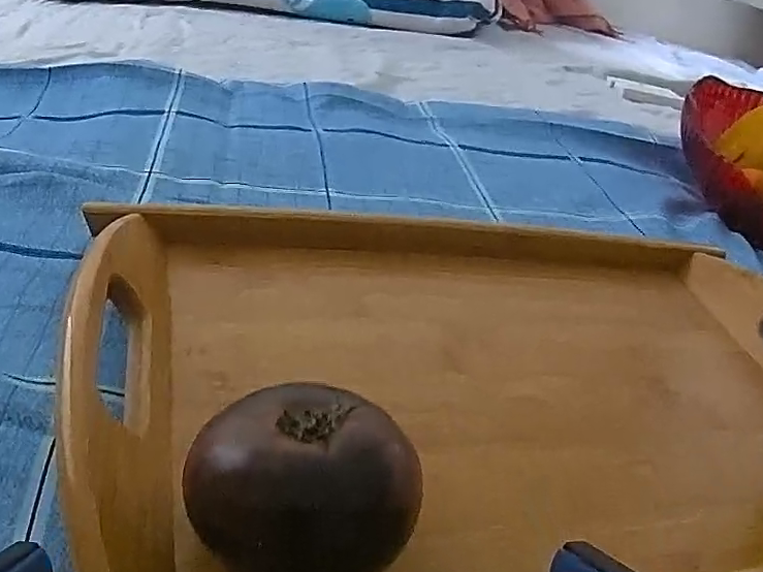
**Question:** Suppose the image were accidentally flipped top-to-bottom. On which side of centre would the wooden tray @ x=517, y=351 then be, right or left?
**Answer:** right

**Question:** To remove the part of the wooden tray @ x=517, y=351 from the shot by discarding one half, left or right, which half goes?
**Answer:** right

